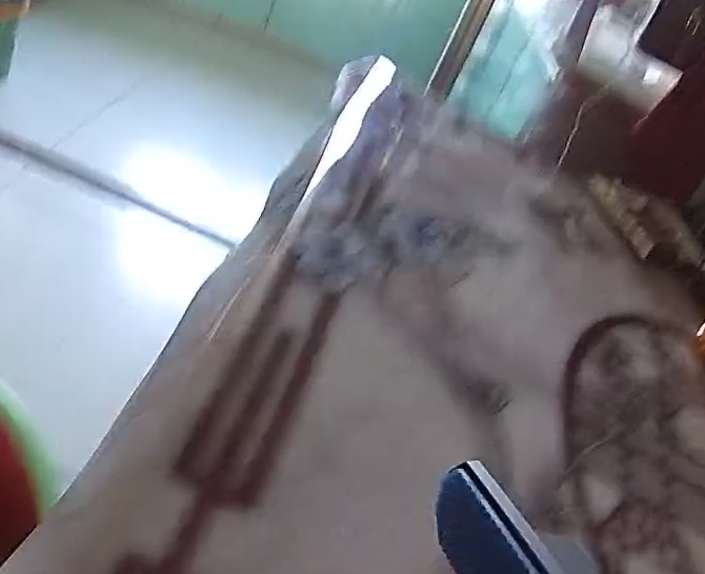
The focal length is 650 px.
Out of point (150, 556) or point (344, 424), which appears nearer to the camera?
point (150, 556)

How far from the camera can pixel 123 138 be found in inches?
67.96

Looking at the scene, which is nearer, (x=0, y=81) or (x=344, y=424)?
(x=344, y=424)

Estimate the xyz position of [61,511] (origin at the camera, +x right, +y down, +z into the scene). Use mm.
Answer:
(-128, 104, 261)

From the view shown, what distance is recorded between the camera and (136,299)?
1332mm

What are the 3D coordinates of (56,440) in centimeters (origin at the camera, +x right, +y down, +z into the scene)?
(-50.8, 27.4, 102.3)

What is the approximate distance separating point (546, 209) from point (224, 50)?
2.075m

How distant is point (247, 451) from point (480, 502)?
22.2 cm

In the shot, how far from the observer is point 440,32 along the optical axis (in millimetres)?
2494

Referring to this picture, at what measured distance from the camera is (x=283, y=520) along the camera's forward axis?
0.289 m

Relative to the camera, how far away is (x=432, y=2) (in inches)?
95.59

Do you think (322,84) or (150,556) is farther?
(322,84)

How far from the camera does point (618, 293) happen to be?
24.09 inches

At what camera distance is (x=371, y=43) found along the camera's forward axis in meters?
2.581

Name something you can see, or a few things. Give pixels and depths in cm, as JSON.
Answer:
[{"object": "cloth-covered counter", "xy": [283, 529], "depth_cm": 28.5}]

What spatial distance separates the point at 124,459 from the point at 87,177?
4.716ft

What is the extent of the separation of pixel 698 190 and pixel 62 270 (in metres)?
1.379

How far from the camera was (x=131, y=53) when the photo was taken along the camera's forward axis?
2124mm
